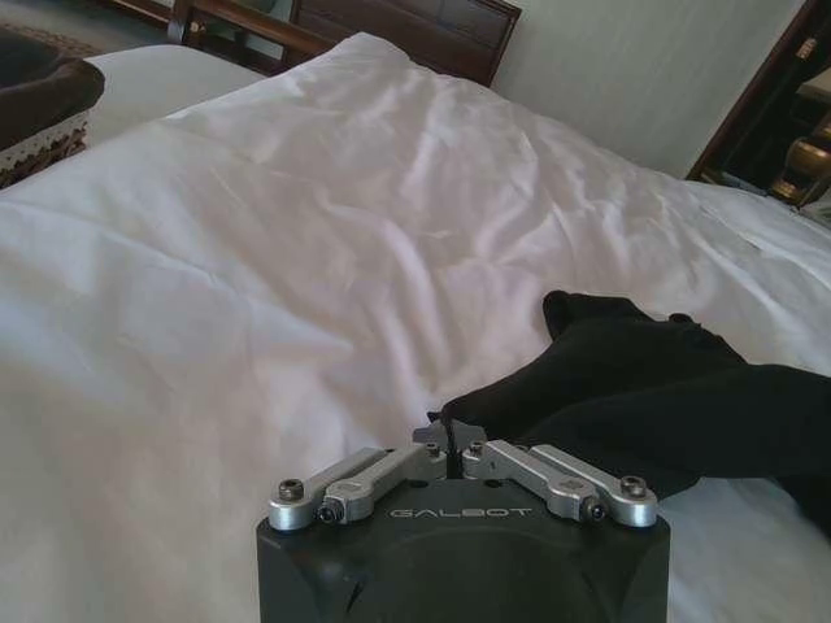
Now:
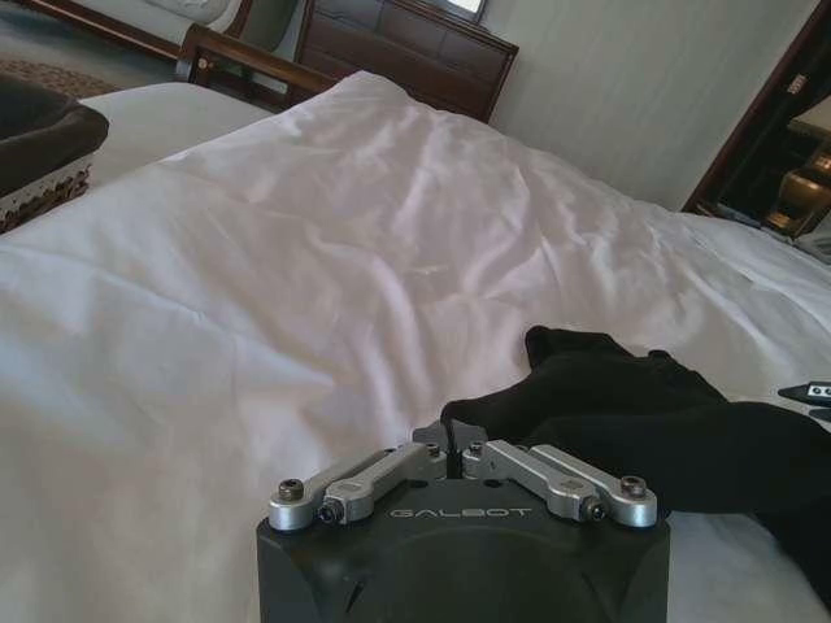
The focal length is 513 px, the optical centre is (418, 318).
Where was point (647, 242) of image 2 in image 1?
[656, 209]
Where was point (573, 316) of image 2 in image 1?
[588, 281]
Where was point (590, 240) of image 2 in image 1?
[600, 207]
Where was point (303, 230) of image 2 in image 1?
[311, 191]
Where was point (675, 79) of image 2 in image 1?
[682, 44]
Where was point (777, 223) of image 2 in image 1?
[782, 192]
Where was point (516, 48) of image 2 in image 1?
[518, 11]
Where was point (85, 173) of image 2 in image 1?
[81, 131]
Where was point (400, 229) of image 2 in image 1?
[409, 192]
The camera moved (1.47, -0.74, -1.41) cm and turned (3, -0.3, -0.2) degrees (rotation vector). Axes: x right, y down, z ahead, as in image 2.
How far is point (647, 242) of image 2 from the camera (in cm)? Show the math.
In image 1: (656, 209)
Lens distortion: small
Without the rotation = (656, 209) rotated by (-3, 0.3, 0.2) degrees = (657, 237)
Parallax in x = 657 - 647 = 10 px
Pixels from centre = 657 - 418 = 239 px
Depth = (focal length * move right - pixels from centre * move ahead) / parallax = (513 * 1.47 - 239 * (-1.41)) / 10 = (754.11 - (-336.99)) / 10 = 1091.1 / 10 = 109.1 cm
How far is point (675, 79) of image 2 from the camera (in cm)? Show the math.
In image 1: (682, 44)
Lens distortion: small
Without the rotation = (682, 44) rotated by (-3, 0.3, 0.2) degrees = (679, 78)
Parallax in x = 679 - 675 = 4 px, too small to triangulate
Estimated depth ~ 316.6 cm
